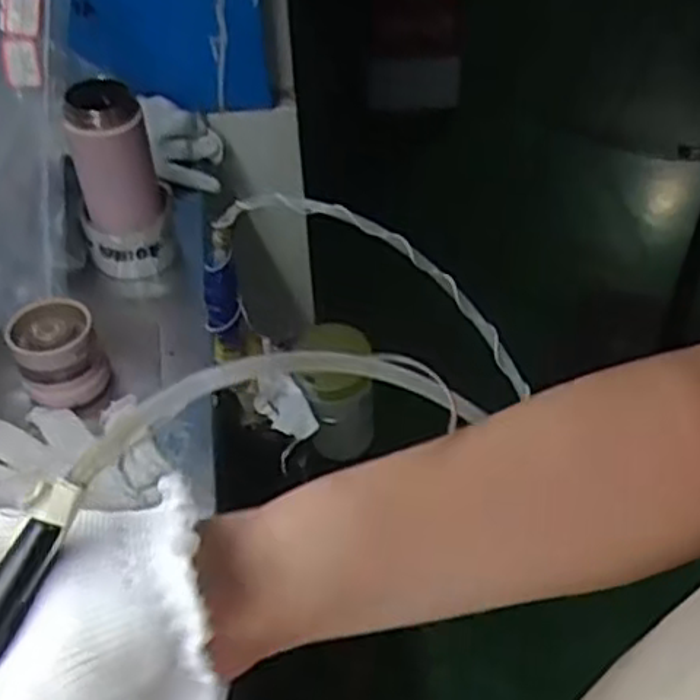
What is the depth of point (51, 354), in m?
0.710
